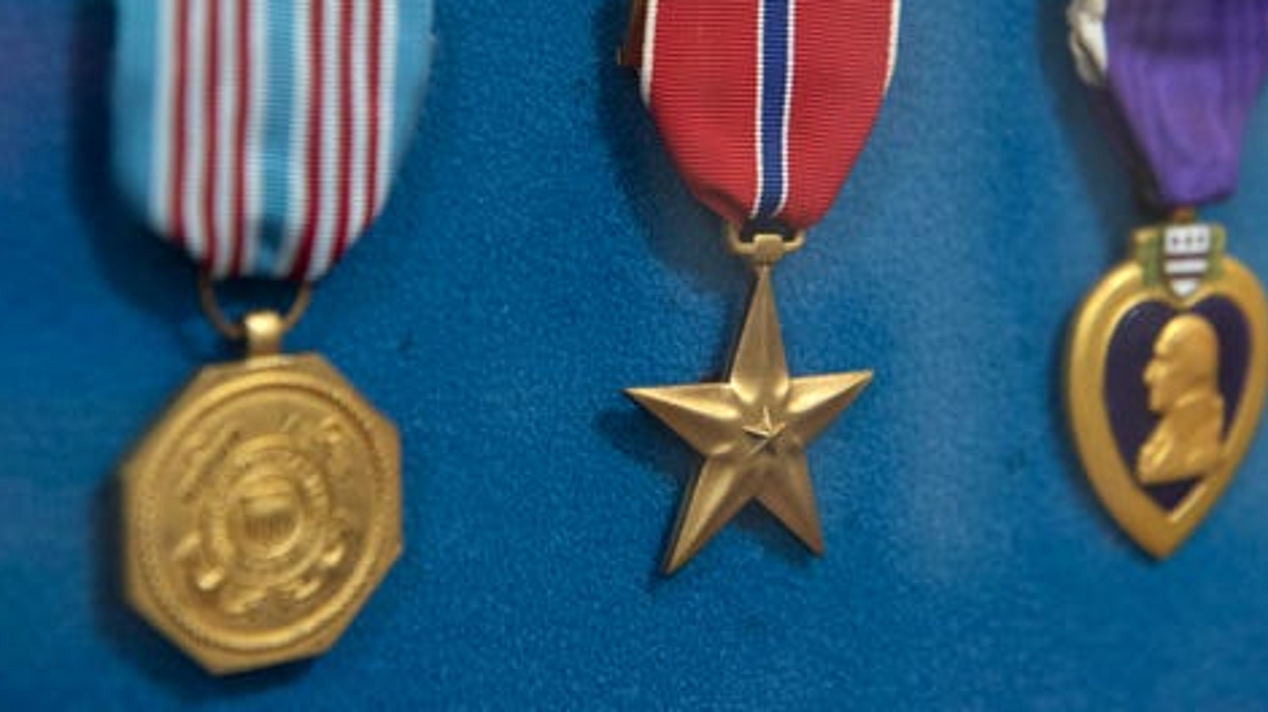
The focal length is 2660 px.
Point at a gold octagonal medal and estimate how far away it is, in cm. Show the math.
Location: (260, 513)
Edges: (200, 662), (322, 360)
Size in pixels = √((322 - 200)² + (662 - 360)²) = 326 px
Physical size ≈ 3.4 cm
Distance = focal length · physical size / size in pixels = 2660 · 3.4 / 326 = 27.7 cm
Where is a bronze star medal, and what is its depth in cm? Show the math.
Location: (751, 424)
Edges: (683, 565), (786, 241)
Size in pixels = √((786 - 683)² + (565 - 241)²) = 340 px
Physical size ≈ 3.9 cm
Distance = focal length · physical size / size in pixels = 2660 · 3.9 / 340 = 30.5 cm
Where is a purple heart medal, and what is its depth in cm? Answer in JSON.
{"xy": [1174, 273], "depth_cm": 32.6}
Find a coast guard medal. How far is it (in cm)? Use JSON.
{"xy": [281, 203], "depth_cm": 27.9}
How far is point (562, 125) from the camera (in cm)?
29.9
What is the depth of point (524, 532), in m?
0.298
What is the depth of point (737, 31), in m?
0.298
